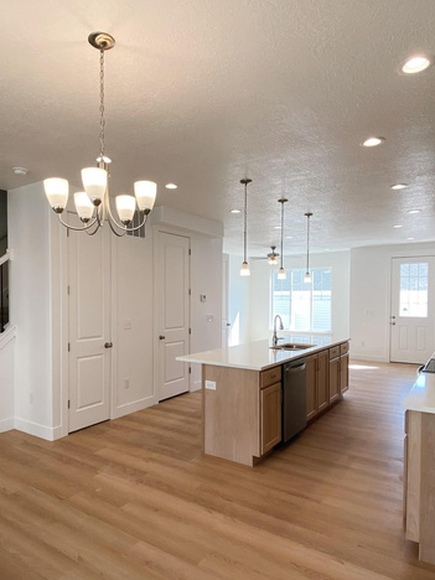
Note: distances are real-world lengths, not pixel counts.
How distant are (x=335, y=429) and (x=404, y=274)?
18.2 feet

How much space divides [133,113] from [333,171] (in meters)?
2.11

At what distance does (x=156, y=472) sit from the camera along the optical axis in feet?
10.4

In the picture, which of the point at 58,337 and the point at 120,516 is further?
the point at 58,337

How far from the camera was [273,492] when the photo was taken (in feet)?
9.54

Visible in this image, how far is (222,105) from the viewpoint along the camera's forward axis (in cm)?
253

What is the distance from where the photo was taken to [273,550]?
2.21 m

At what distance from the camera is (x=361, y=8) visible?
1.72 m

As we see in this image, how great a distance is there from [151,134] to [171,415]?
3337mm

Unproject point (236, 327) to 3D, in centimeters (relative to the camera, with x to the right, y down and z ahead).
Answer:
(49, 109, 1074)

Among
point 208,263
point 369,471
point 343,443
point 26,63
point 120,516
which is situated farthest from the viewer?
point 208,263

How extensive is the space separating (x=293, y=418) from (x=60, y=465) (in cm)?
227

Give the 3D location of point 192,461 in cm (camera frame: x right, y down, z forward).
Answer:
(-23, 158, 343)

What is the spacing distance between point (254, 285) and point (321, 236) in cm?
368

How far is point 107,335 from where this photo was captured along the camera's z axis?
4.55 meters

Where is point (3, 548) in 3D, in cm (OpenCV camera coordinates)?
(-128, 154, 214)

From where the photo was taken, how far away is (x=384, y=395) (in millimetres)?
5899

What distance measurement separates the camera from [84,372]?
4.27 metres

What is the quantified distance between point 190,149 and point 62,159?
1.16 m

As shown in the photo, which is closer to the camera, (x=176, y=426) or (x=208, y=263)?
(x=176, y=426)

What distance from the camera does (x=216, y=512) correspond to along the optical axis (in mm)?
2605

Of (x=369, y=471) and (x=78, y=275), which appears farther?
(x=78, y=275)

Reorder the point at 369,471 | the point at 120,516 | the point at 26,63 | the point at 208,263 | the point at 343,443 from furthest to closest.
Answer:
the point at 208,263, the point at 343,443, the point at 369,471, the point at 120,516, the point at 26,63
